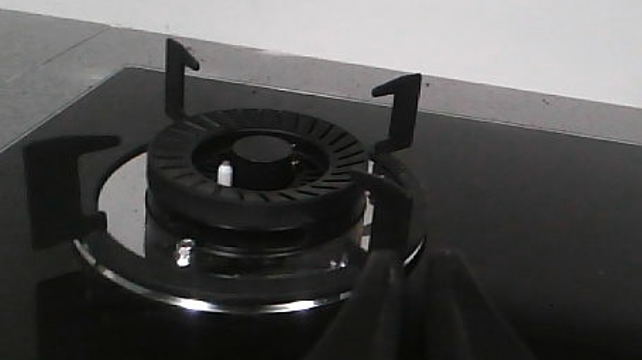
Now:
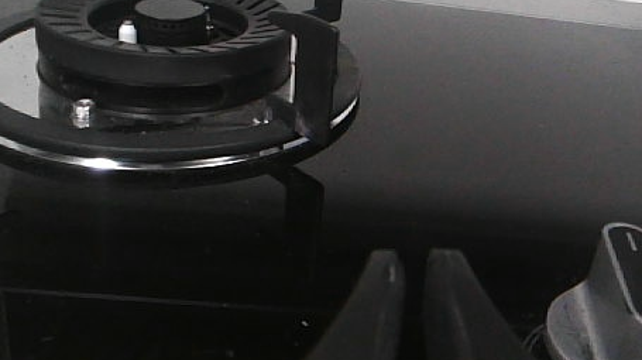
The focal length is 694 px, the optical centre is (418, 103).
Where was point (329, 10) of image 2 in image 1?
[402, 139]
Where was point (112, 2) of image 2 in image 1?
[212, 137]
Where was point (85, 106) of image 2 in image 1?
[187, 246]
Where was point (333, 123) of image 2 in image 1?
[405, 263]
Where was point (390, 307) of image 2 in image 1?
on the gripper
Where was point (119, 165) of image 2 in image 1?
[213, 308]
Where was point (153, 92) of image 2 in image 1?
[245, 234]
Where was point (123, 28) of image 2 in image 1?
[221, 168]
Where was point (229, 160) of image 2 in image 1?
[309, 305]
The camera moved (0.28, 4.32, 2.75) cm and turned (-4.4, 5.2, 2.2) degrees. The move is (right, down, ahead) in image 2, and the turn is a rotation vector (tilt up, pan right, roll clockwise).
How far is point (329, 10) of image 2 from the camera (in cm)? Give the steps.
Same point in image 1: (402, 139)
Lens distortion: small
Corrected for the turn = (402, 139) rotated by (4.4, -5.2, -2.2) degrees = (339, 88)
Parallax in y = 88 - 10 = 78 px
Pixels from centre = 88 - 103 = -15 px
Depth = (focal length * move down - pixels from centre * move ahead) / parallax = (694 * 4.32 - (-15) * 2.75) / 78 = (2998.08 - (-41.25)) / 78 = 3039.33 / 78 = 39.0 cm
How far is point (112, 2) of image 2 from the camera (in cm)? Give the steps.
Same point in image 1: (212, 137)
Lens distortion: small
Corrected for the turn = (212, 137) rotated by (4.4, -5.2, -2.2) degrees = (142, 93)
Parallax in y = 93 - 2 = 91 px
Pixels from centre = 93 - 103 = -10 px
Depth = (focal length * move down - pixels from centre * move ahead) / parallax = (694 * 4.32 - (-10) * 2.75) / 91 = (2998.08 - (-27.5)) / 91 = 3025.58 / 91 = 33.2 cm
